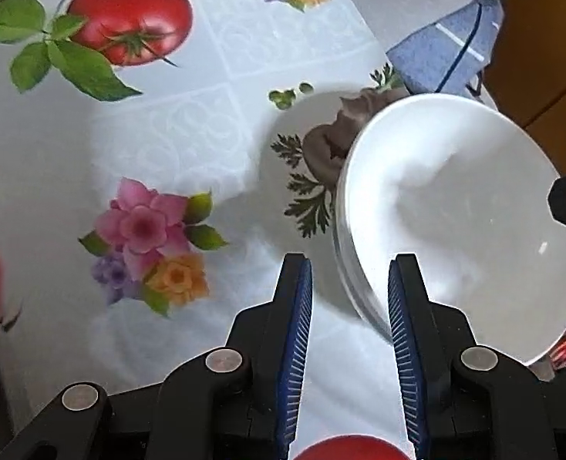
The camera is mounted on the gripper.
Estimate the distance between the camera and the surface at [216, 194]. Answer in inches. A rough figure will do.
About 8 inches.
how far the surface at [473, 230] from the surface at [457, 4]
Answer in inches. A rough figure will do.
It's about 19 inches.
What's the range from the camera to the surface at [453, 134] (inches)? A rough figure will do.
Roughly 7 inches from the viewpoint.
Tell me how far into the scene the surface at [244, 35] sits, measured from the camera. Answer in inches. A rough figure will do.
Somewhere near 9 inches.
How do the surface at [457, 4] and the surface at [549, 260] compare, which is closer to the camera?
The nearer one is the surface at [549, 260].
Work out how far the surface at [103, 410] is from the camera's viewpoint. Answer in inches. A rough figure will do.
Close to 3 inches.
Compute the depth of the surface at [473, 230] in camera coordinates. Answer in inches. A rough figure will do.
About 8 inches.
